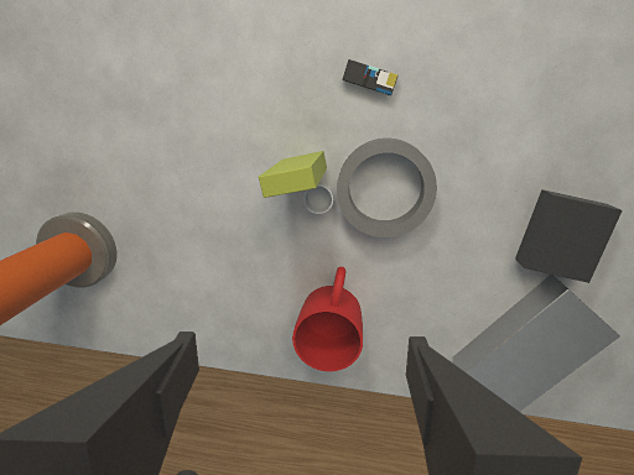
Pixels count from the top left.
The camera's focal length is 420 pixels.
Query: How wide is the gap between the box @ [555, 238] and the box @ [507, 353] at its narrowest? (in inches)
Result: 0.3
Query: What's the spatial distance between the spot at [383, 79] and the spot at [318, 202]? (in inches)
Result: 5.5
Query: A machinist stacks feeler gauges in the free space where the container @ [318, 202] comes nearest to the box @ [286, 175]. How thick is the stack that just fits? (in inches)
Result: 0.5
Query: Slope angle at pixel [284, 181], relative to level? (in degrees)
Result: 0
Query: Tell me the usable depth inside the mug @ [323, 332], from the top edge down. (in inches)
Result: 2.4
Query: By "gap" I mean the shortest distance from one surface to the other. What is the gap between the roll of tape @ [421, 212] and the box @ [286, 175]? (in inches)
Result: 0.6
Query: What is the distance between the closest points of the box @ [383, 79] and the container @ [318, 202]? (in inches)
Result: 4.1
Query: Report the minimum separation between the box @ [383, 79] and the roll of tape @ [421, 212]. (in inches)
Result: 1.6
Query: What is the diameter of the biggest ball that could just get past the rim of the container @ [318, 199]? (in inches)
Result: 1.1
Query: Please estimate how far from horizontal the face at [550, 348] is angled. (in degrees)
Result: 0
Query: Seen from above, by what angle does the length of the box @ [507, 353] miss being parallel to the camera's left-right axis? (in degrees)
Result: 50
